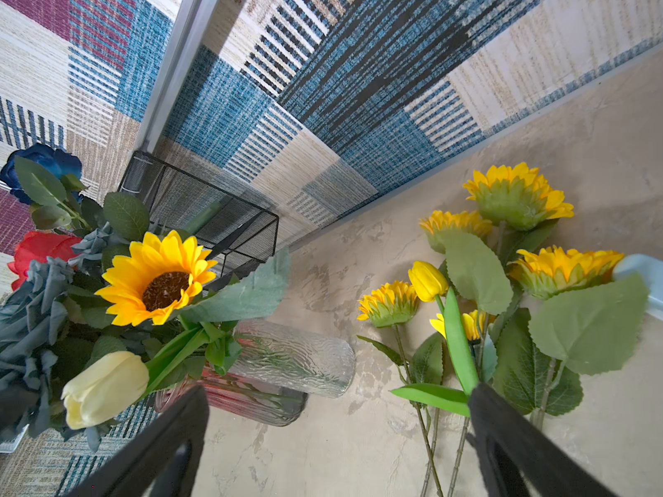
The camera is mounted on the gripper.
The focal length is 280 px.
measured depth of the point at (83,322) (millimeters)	252
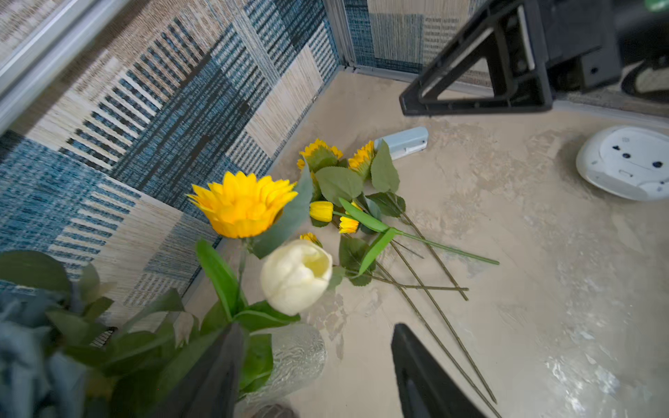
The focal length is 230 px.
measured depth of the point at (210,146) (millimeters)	474
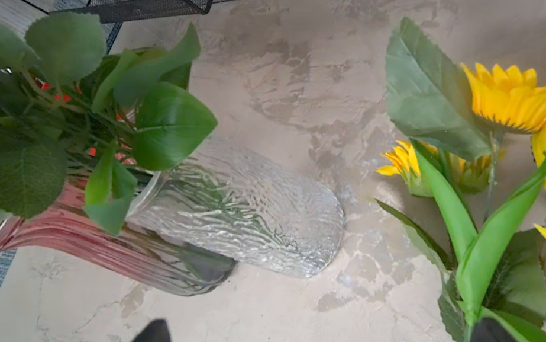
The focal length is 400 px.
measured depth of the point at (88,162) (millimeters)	231
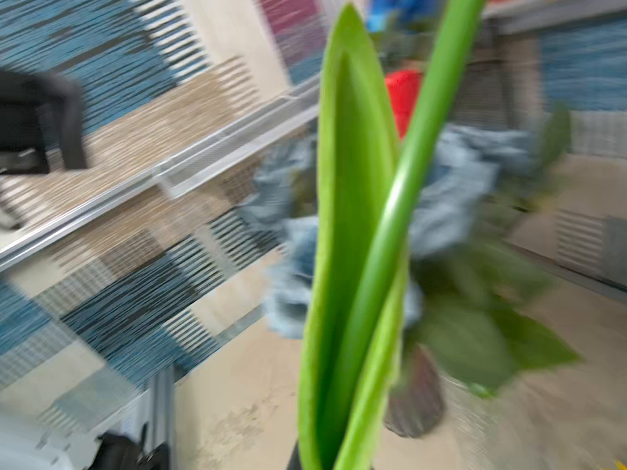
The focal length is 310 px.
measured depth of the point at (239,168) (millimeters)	736
